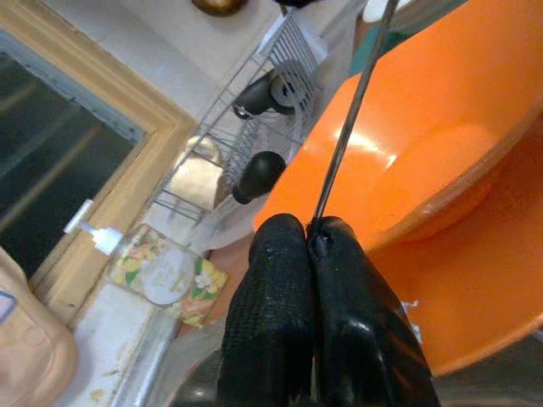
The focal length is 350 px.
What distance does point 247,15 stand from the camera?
2.305 feet

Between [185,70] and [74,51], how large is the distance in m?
0.22

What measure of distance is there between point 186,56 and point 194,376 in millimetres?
682

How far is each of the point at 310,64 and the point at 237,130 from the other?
236 millimetres

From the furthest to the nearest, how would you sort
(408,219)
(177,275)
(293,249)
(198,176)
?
(198,176), (177,275), (408,219), (293,249)

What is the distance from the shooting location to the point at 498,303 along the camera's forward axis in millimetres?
127

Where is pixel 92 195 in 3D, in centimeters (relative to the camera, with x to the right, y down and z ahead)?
(-31.0, -1.8, 57.5)

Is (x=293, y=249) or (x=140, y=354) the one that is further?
(x=140, y=354)

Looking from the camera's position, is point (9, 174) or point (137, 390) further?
point (9, 174)

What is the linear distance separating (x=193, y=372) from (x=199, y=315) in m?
0.07

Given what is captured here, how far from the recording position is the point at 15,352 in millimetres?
349

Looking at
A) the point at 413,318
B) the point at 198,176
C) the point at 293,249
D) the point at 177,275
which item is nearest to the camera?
the point at 293,249

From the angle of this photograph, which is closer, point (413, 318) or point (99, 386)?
point (413, 318)

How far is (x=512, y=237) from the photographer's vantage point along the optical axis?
14.4cm

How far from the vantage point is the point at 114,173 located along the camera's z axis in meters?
0.61

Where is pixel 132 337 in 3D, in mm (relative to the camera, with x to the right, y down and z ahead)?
(-183, 169, 438)

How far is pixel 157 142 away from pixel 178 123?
0.06 meters

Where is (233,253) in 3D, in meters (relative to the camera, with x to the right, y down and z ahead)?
(-0.053, 0.060, 0.438)

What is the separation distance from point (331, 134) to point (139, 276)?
0.816 feet

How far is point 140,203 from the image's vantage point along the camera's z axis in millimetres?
543

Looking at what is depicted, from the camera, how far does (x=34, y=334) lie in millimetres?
365

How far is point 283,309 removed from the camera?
0.198 ft

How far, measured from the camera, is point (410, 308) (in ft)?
0.52
